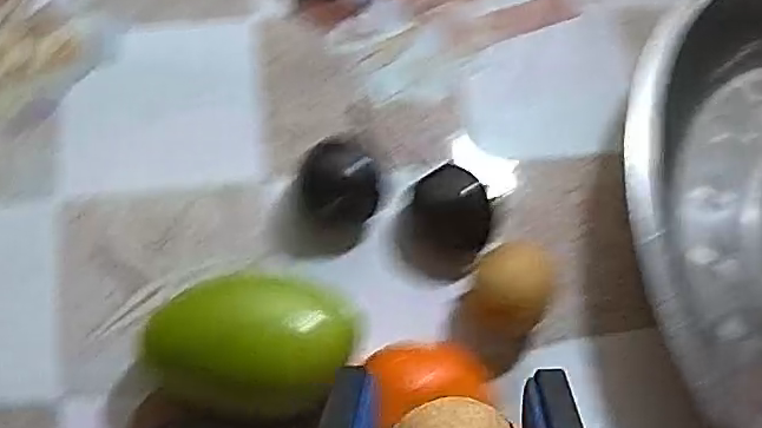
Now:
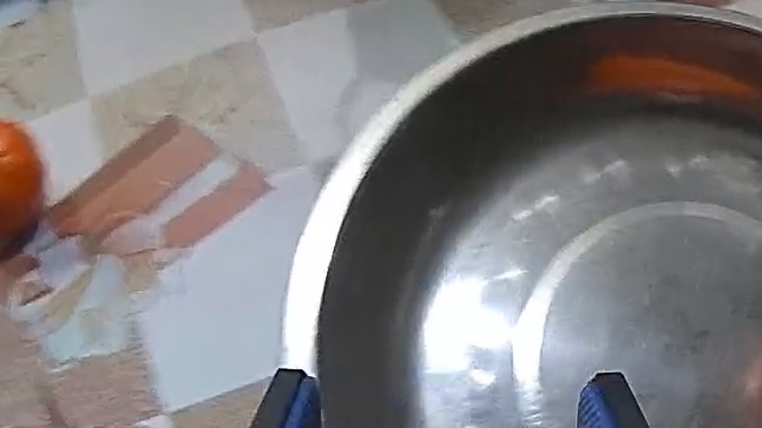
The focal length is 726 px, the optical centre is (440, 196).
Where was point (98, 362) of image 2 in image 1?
[418, 106]
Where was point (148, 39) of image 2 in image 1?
out of view
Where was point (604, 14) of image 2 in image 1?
out of view
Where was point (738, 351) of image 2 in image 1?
out of view
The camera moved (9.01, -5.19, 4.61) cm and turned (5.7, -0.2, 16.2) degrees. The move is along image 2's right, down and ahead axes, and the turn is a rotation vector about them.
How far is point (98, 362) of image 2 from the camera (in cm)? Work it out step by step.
Match in image 1: (418, 106)
Lens distortion: too large to triangulate
Depth ~ 19.3 cm
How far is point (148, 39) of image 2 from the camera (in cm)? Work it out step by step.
Match in image 1: out of view, so can't triangulate
Depth ~ 25.8 cm
